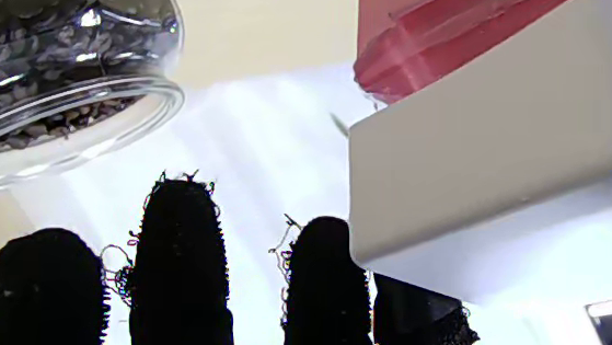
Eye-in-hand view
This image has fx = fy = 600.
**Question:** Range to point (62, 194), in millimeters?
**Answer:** The depth is 587 millimeters.

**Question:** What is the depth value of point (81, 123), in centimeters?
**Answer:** 25.0 centimeters.

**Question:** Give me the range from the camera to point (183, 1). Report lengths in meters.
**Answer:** The depth is 0.505 meters.

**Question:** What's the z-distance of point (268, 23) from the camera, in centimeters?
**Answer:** Close to 65.4 centimeters.

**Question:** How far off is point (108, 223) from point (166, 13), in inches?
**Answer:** I get 16.1 inches.

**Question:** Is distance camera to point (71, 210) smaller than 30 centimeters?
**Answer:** no

